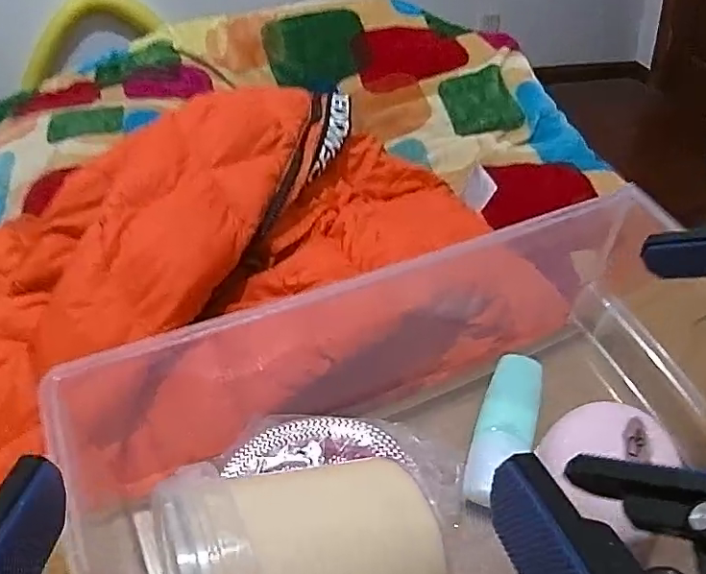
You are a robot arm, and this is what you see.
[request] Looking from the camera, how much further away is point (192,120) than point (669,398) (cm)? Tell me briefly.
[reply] Around 8.8cm, I think.
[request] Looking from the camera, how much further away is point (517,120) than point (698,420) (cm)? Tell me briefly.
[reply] Around 47.3cm, I think.
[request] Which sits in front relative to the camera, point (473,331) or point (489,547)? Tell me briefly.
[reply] Point (489,547) is in front.
